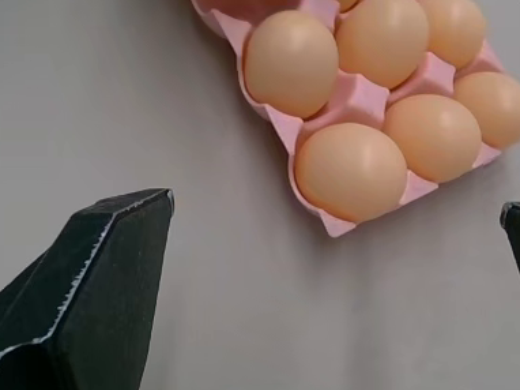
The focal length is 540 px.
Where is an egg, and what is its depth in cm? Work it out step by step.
Location: (350, 167)
Endpoints: (297, 153), (404, 189)
Apparent span = sqrt((404 - 297)**2 + (189 - 153)**2) = 113 px
True span ~ 4.2 cm
Distance = focal length * true span / apparent span = 540 * 4.2 / 113 = 20.1 cm
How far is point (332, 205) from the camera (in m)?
0.198
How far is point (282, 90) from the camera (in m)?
0.202
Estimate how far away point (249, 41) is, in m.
0.209
